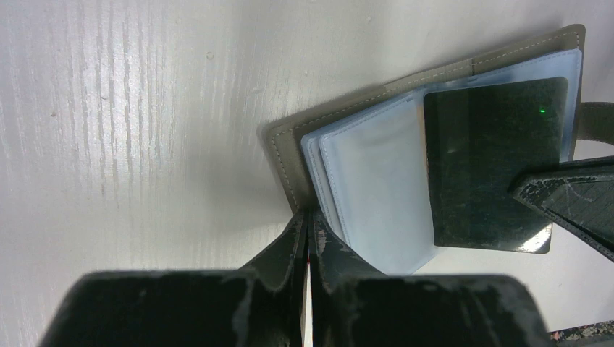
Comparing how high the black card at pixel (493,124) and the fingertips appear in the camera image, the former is higher.
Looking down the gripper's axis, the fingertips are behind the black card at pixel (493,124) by 2.8 centimeters.
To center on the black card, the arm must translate right.
